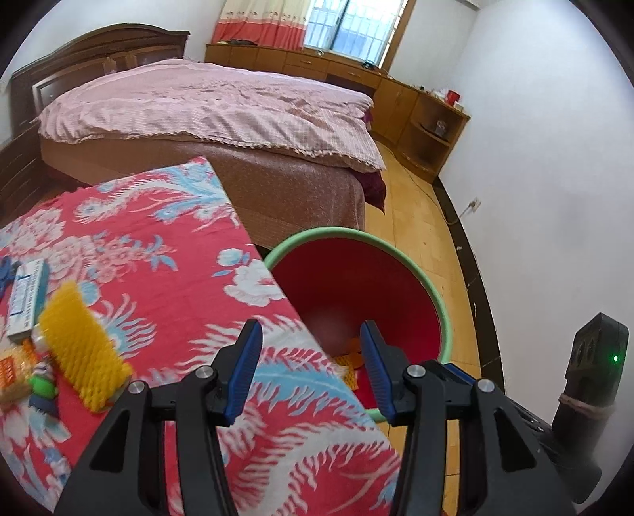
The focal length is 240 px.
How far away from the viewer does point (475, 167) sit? 141.2 cm.
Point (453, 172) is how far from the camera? 173.8 cm.
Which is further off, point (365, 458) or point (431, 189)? Point (431, 189).
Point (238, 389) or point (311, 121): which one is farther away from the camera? Point (311, 121).
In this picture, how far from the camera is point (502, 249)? 100.2 cm.
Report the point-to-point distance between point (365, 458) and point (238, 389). 13.0 cm.
